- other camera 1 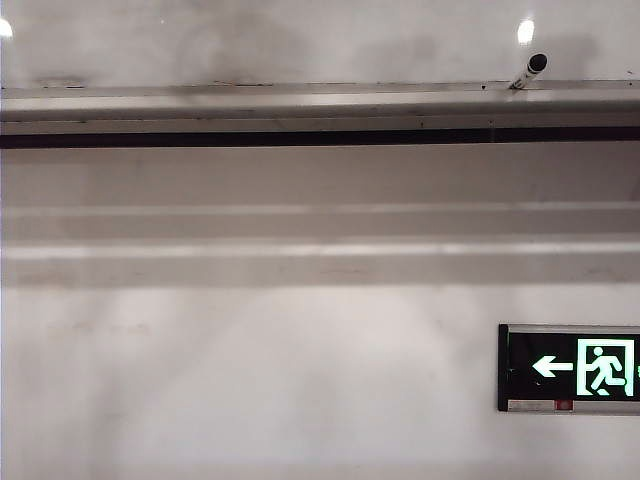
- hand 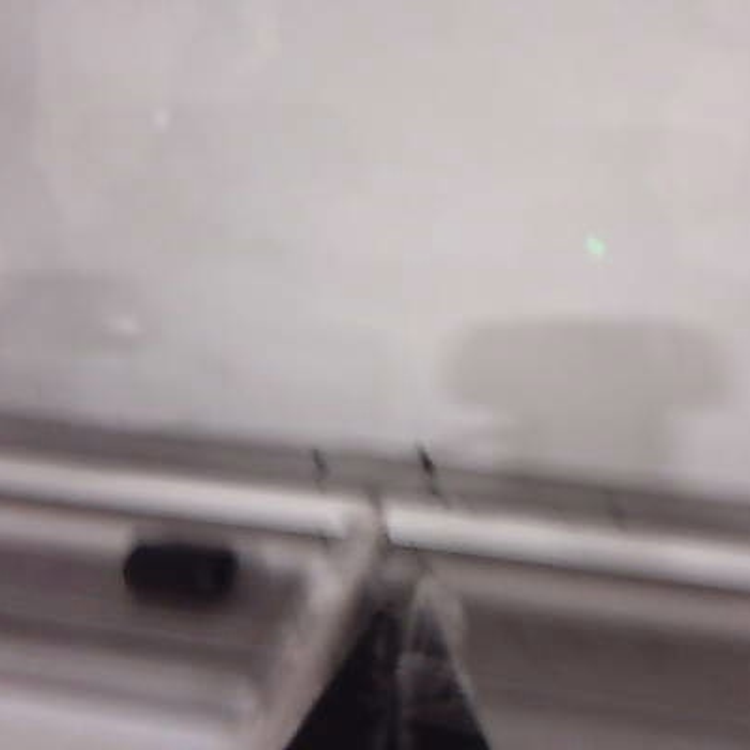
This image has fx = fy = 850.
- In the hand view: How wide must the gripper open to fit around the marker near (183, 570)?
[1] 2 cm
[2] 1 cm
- [1]
